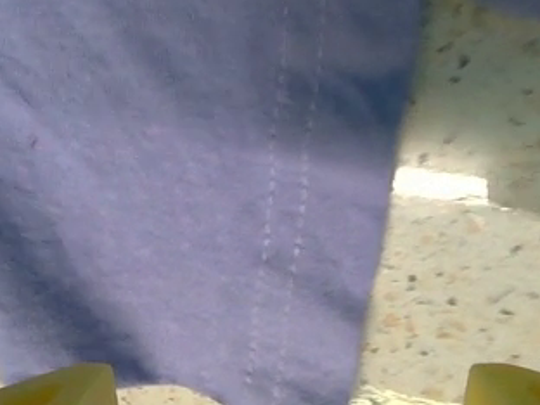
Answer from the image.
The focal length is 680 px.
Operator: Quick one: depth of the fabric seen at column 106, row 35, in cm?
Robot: The depth is 13 centimeters.
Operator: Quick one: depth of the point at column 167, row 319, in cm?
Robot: The depth is 15 centimeters.
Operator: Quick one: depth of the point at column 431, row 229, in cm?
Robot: The depth is 12 centimeters.
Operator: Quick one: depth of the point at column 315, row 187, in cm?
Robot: The depth is 13 centimeters.
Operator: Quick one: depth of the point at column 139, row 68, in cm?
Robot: The depth is 13 centimeters.
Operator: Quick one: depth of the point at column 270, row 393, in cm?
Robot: The depth is 15 centimeters.
